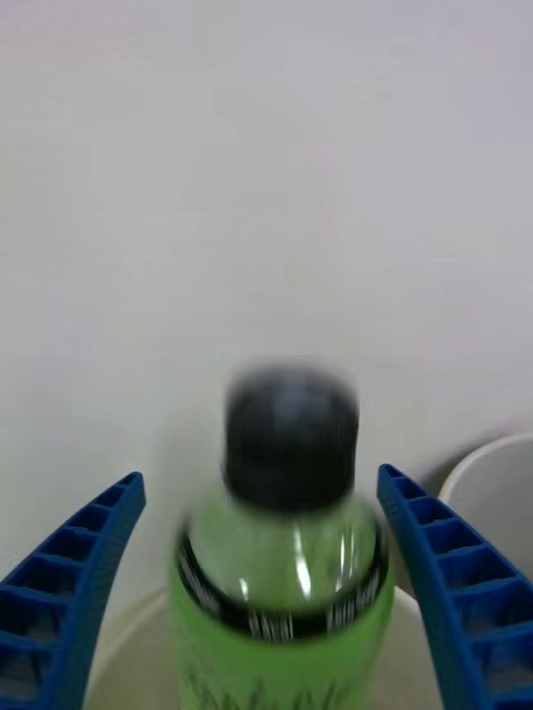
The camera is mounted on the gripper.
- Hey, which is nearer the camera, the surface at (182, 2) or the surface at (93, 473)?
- The surface at (182, 2)
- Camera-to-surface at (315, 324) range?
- Approx. 20.4 cm
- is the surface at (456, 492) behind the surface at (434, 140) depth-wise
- Yes
